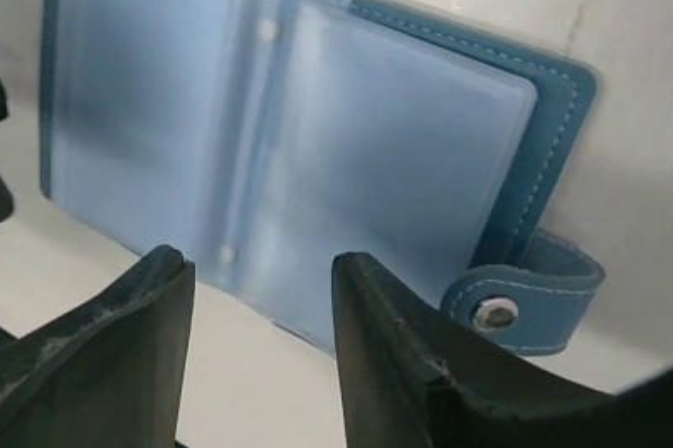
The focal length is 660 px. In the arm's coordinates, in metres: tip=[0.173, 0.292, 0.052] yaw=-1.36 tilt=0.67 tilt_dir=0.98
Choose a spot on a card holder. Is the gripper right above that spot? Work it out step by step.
Card holder: pixel (239, 115)
Where the gripper would land: (328, 199)
Gap right in the image ≈ -0.028 m
Gap up in the image ≈ 0.019 m
Image right, in the arm's axes = (cos(yaw), sin(yaw)) = (cos(-1.36), sin(-1.36)) = (0.209, -0.978)
Image up, in the arm's axes = (-sin(yaw), cos(yaw)) = (0.978, 0.209)
Move = gap right * image right + gap up * image up = -0.028 * (0.209, -0.978) + 0.019 * (0.978, 0.209) = (0.013, 0.031) m
New position = tip + move = (0.173, 0.292) + (0.013, 0.031) = (0.186, 0.323) m
Distance to move = sqrt(0.013^2 + 0.031^2) = 0.034 m
Lined up (within 0.02 m)? 0.034 >= 0.02, so no
